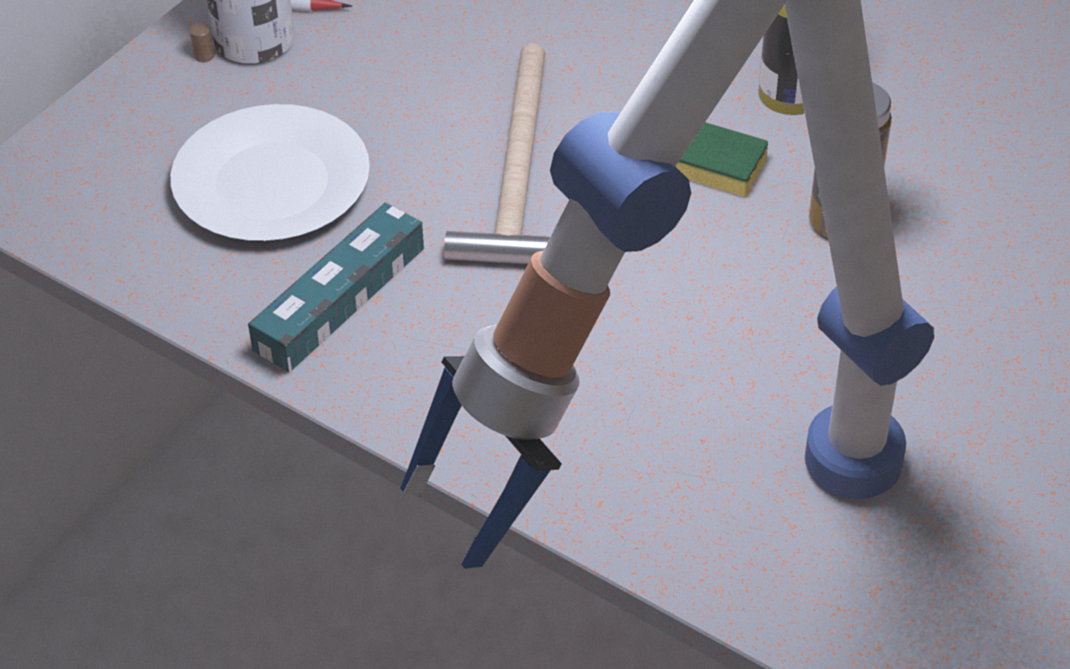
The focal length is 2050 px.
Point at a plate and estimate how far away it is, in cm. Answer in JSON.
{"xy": [269, 171], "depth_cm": 195.0}
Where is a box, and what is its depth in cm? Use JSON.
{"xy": [336, 287], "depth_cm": 180.1}
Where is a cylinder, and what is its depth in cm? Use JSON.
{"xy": [201, 42], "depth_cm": 204.5}
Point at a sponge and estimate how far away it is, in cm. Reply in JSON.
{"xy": [724, 159], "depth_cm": 192.3}
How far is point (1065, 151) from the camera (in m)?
1.963
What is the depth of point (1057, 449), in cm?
171.7
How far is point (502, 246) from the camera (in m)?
1.851
